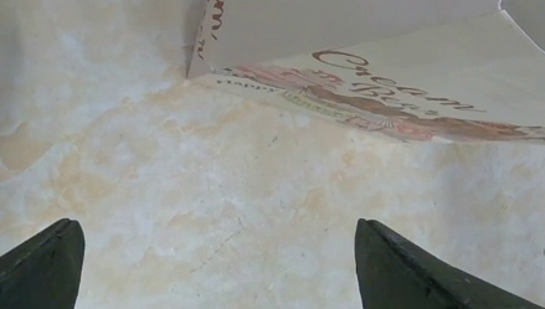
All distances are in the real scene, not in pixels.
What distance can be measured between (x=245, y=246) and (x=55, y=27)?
0.699 feet

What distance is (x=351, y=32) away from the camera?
222 millimetres

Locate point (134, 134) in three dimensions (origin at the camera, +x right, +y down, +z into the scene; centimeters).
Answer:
(-9.9, -1.4, 37.7)

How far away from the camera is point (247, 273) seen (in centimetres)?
42.2

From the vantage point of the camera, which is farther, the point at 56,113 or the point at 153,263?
the point at 153,263

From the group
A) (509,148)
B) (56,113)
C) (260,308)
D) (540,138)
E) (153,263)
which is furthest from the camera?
(509,148)

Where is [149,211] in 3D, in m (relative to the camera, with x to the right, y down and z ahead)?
(-0.090, 0.042, 0.383)

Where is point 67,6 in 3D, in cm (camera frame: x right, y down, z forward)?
(-13.9, -10.0, 35.2)

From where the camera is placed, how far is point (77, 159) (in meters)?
0.36

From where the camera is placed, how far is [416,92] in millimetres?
268

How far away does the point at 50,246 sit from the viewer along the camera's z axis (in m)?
0.12

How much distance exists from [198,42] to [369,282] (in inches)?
11.10

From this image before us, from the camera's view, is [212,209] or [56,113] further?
[212,209]

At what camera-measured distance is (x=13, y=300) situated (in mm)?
94

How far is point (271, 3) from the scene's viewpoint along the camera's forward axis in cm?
28.2

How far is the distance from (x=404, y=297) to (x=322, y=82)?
198 millimetres

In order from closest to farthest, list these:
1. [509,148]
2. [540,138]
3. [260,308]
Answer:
[540,138] → [260,308] → [509,148]

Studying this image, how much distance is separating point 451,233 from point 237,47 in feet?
1.02

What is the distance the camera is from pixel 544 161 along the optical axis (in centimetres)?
57.5

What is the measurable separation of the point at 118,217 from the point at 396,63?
0.753ft

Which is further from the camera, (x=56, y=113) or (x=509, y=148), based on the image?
(x=509, y=148)

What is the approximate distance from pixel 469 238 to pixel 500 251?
1.73 inches

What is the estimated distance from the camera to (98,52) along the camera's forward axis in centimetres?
36.3
